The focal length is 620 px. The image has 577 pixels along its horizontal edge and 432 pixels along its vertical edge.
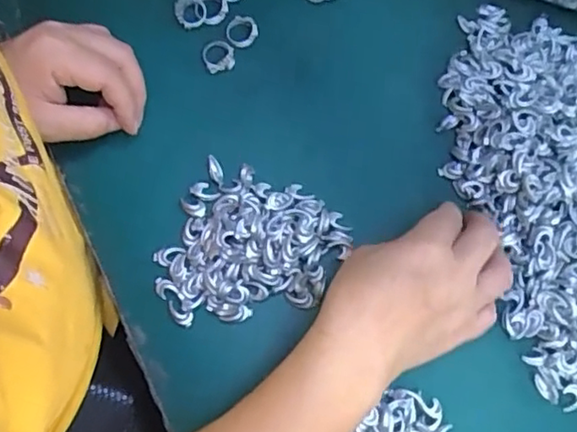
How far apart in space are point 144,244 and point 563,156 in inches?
11.09

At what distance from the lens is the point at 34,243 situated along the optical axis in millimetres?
296

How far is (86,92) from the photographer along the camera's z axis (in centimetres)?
39.0

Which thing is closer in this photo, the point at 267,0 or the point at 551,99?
the point at 551,99

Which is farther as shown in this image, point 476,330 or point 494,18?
point 494,18

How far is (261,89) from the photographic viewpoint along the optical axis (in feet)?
1.470

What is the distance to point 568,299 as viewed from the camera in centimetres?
39.7

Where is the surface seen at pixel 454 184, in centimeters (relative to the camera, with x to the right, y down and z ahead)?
(11.4, -2.2, 42.5)

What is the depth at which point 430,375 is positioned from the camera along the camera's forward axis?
1.298 feet

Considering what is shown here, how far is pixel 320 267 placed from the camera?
404mm

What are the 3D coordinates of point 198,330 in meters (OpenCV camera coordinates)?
(-0.059, 0.074, 0.401)

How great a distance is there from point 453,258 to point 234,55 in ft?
0.694

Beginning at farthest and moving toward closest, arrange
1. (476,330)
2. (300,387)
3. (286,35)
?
1. (286,35)
2. (476,330)
3. (300,387)

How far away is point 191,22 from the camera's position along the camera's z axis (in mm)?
447

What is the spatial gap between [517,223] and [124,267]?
26.1 cm

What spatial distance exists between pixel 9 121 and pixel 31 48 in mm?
68

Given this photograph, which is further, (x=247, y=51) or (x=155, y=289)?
(x=247, y=51)

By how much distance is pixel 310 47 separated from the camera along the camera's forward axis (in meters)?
0.458

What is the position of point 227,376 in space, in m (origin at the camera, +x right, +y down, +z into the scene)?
(-0.039, 0.103, 0.395)

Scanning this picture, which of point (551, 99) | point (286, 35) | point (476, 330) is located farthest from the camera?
point (286, 35)

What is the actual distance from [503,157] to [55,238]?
0.281m

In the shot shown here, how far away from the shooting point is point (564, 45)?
1.474 ft

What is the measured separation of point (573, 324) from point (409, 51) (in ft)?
0.733
